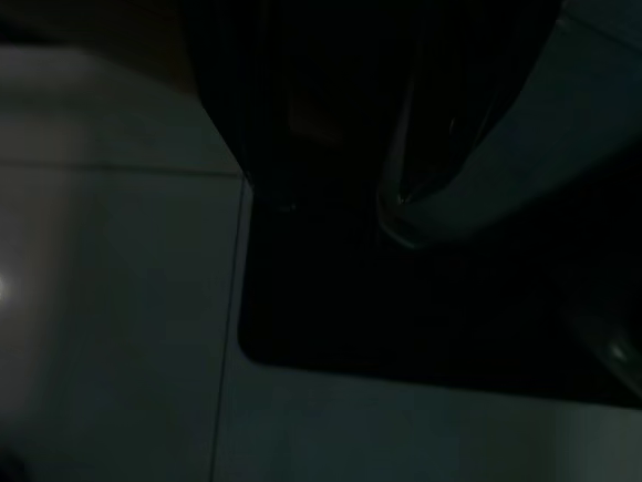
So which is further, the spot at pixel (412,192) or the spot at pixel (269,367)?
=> the spot at pixel (269,367)
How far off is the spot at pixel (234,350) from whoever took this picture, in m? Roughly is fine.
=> ~0.55 meters
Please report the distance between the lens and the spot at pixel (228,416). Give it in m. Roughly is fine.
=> ~0.54 meters
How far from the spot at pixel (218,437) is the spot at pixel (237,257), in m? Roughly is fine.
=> ~0.23 meters
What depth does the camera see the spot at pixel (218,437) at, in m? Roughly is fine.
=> ~0.54 meters
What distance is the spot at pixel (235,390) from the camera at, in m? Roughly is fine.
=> ~0.54 meters
